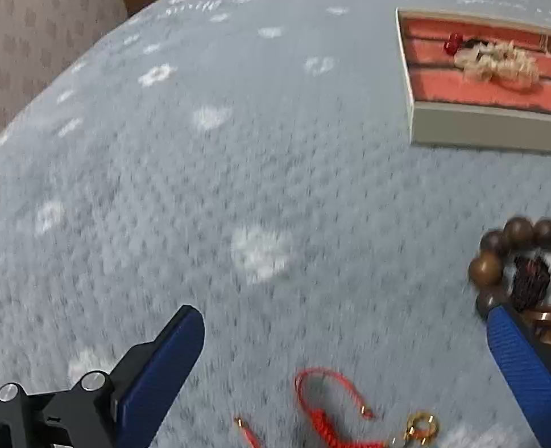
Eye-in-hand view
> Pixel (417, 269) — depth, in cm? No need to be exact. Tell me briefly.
Its depth is about 18 cm.
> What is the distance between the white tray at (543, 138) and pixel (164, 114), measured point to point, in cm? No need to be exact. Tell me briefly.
I get 34 cm.
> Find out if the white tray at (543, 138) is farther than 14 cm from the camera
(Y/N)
Y
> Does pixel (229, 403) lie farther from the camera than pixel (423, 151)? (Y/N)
N
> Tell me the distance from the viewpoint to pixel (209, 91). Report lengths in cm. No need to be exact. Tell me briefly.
34 cm.
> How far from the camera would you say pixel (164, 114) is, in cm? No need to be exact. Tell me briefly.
Depth: 33 cm.
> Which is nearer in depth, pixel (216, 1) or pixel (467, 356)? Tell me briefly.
Pixel (467, 356) is the nearer one.
